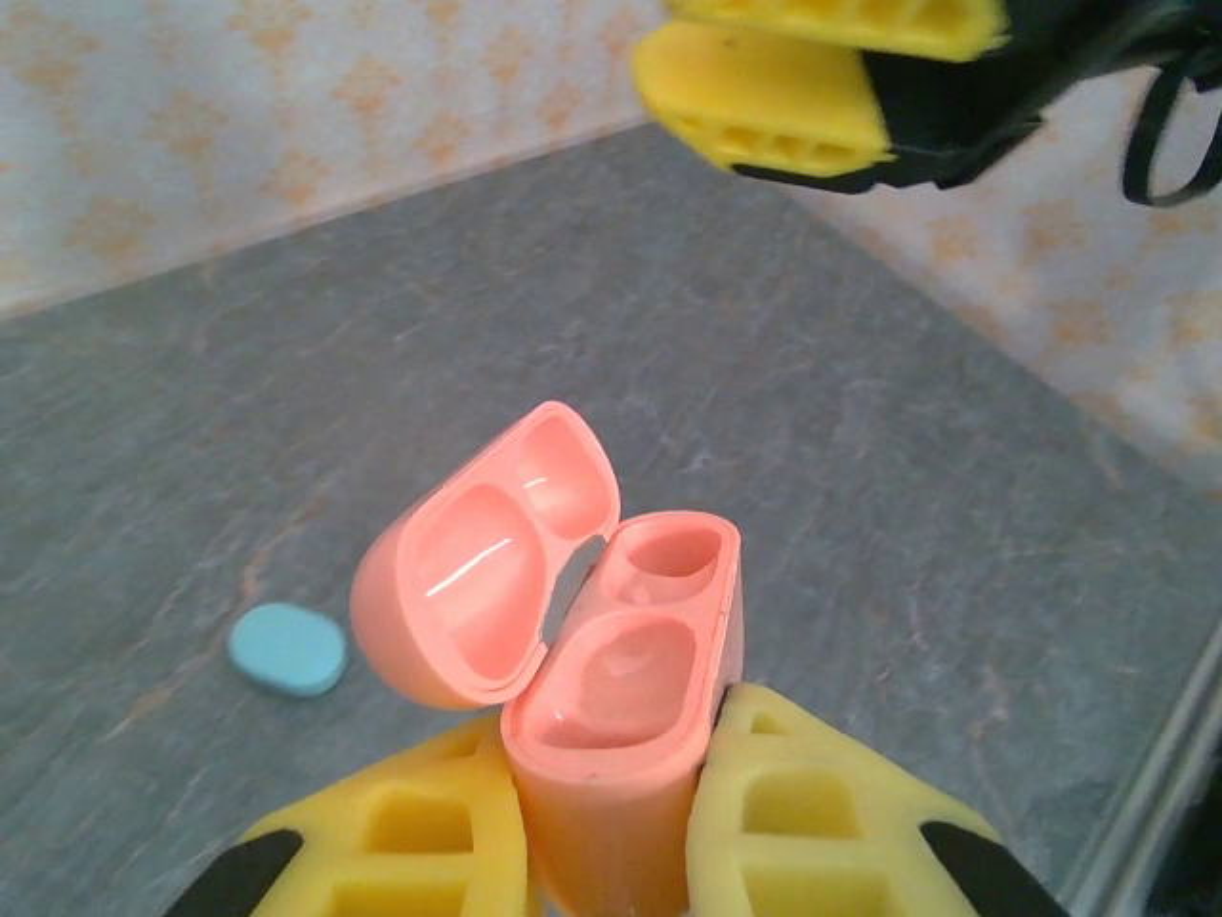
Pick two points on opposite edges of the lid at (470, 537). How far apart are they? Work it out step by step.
Physical span ≈ 1.9 cm
Endpoints: (429, 495), (546, 613)
Apparent span = √((546 − 429)² + (613 − 495)²) = 166 px
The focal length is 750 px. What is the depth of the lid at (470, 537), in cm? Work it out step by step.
Distance = focal length × physical span ÷ apparent span = 750 × 1.9 ÷ 166 = 8.6 cm
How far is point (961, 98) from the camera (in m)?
0.180
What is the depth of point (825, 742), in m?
0.074
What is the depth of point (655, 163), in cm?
79.7
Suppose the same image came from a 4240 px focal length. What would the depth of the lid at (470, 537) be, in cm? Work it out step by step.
Distance = focal length × physical span ÷ apparent span = 4240 × 1.9 ÷ 166 = 48.5 cm
